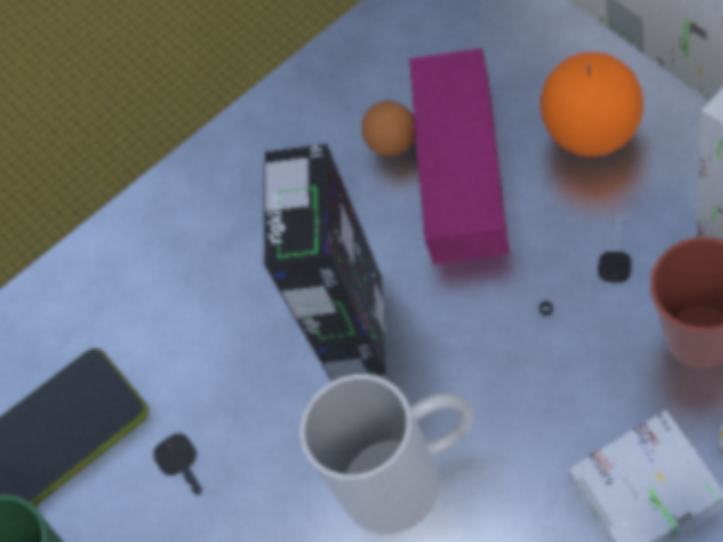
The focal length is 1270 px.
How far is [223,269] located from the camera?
3.226 feet

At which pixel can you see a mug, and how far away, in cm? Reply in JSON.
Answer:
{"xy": [367, 437], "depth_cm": 86.9}

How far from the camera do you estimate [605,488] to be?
0.807 meters

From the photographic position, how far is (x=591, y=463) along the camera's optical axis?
81.7 centimetres

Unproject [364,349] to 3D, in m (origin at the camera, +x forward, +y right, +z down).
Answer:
(0.874, 0.003, 0.054)

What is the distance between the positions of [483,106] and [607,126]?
100mm

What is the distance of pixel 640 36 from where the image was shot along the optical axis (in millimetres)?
1089

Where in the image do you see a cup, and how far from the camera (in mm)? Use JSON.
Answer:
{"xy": [704, 298], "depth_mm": 872}

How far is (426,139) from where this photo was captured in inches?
37.59

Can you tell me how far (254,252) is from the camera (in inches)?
38.80

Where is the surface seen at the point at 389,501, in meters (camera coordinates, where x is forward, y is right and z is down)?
(0.800, 0.017, 0.145)

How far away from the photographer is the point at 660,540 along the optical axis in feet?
2.596

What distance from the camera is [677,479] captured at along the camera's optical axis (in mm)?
799
